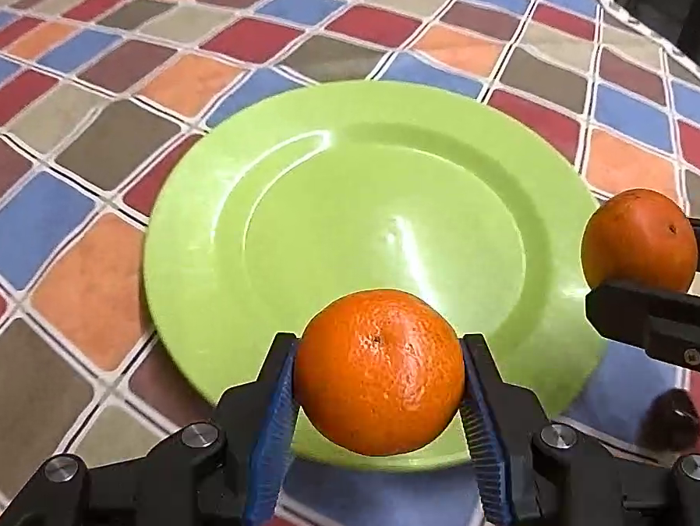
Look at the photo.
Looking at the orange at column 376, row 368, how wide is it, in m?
around 0.036 meters

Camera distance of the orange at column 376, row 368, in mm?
around 91 millimeters

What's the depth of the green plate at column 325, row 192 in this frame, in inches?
around 9.6 inches

